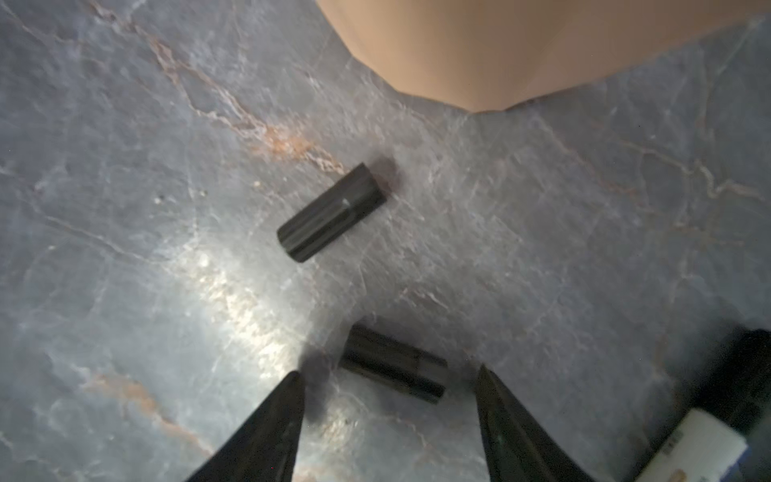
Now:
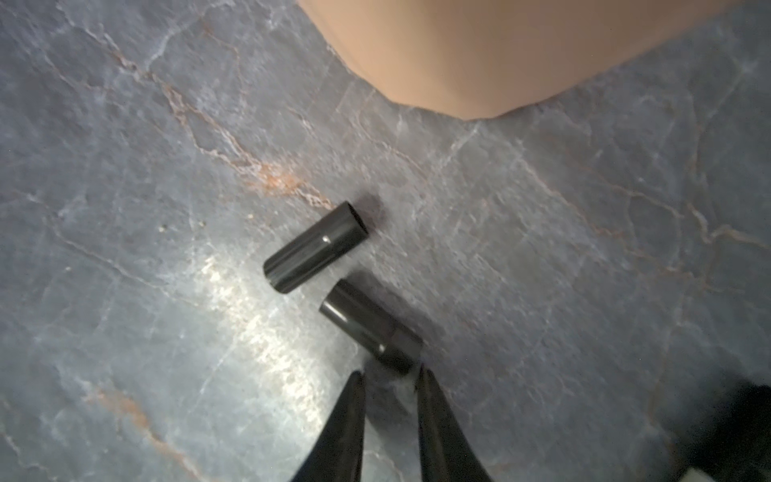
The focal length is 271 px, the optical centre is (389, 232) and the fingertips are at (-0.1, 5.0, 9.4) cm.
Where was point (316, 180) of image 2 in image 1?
[327, 143]
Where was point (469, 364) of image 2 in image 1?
[487, 325]
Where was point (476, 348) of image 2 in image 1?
[494, 309]
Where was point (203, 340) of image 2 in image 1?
[212, 317]
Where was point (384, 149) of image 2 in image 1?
[398, 108]
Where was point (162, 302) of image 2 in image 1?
[163, 279]
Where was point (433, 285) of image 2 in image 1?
[452, 249]
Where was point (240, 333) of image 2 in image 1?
[252, 308]
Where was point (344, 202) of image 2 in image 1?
[359, 165]
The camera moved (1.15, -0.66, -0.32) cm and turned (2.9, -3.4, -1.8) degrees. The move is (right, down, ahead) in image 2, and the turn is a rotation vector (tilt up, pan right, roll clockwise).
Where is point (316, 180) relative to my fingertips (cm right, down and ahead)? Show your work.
Same point in image 1: (327, 143)
Lens distortion: small
Without the rotation = (327, 143) rotated by (-2.9, 3.4, 1.8) degrees = (347, 157)
Disparity in x = 347 − 316 = 31 px
Pixels from centre = 347 − 389 = -42 px
Depth = (focal length × move right − pixels from centre × move ahead) ÷ disparity = (271 × 1.15 − (-42) × (-0.32)) ÷ 31 = (311.65 − 13.44) ÷ 31 = 298.21 ÷ 31 = 9.6 cm
Right of the camera ≈ -2.6 cm
Down from the camera ≈ -1.7 cm
From the fingertips = (right, down, depth) − fingertips = (-2.6, -1.7, 9.6) − (-0.1, 5.0, 9.4) = (-2.5, -6.7, 0.2) cm
Would the fingertips close on that exact spot? no
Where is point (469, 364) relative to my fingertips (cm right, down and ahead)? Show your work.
Same point in image 1: (487, 325)
Lens distortion: small
Without the rotation = (487, 325) rotated by (-2.9, 3.4, 1.8) degrees = (504, 347)
Disparity in x = 504 − 469 = 35 px
Pixels from centre = 504 − 389 = 115 px
Depth = (focal length × move right − pixels from centre × move ahead) ÷ disparity = (271 × 1.15 − 115 × (-0.32)) ÷ 35 = (311.65 − (-36.8)) ÷ 35 = 348.45 ÷ 35 = 10.0 cm
Right of the camera ≈ 2.9 cm
Down from the camera ≈ 4.6 cm
From the fingertips = (right, down, depth) − fingertips = (2.9, 4.6, 10.0) − (-0.1, 5.0, 9.4) = (3.0, -0.4, 0.6) cm
Would the fingertips close on that exact spot? maybe
